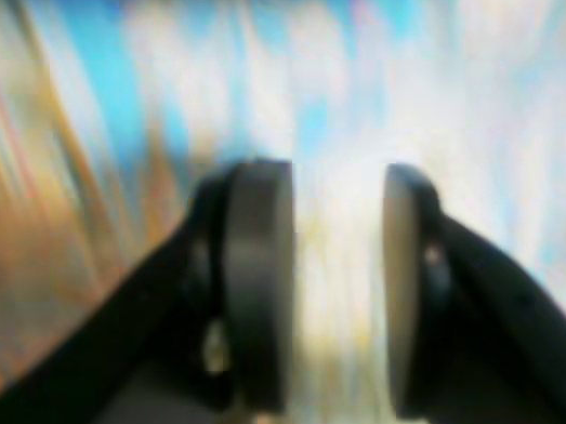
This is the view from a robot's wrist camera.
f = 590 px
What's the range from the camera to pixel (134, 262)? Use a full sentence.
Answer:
The camera sees pixel (134, 262) at a depth of 6.0 in.
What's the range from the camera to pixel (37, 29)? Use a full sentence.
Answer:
The camera sees pixel (37, 29) at a depth of 6.0 in.
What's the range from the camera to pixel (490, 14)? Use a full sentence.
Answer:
The camera sees pixel (490, 14) at a depth of 6.0 in.
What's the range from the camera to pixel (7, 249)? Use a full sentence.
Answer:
The camera sees pixel (7, 249) at a depth of 6.0 in.
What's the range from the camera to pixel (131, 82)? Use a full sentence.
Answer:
The camera sees pixel (131, 82) at a depth of 6.0 in.
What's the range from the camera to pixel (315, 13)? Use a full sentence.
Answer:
The camera sees pixel (315, 13) at a depth of 6.0 in.
